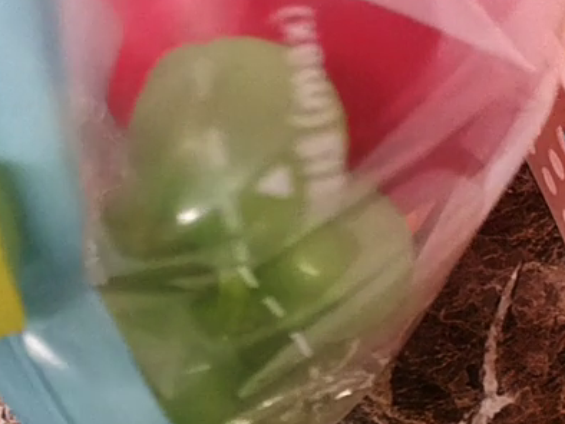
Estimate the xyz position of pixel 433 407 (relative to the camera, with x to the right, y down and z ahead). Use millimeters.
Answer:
(53, 66, 153)

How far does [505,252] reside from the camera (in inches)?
6.28

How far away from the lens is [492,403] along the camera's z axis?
0.147 metres

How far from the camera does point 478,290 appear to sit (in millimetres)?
160

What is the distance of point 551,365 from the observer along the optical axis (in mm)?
144

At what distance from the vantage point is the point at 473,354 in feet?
0.505

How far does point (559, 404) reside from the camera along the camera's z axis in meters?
0.139

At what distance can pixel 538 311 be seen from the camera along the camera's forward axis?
151mm

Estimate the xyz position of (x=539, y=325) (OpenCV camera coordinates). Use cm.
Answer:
(8.8, 3.7, 14.9)

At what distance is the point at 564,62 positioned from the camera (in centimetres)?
8.9

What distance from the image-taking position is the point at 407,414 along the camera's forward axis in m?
0.155

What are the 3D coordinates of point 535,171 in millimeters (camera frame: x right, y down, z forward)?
(87, -15, 154)
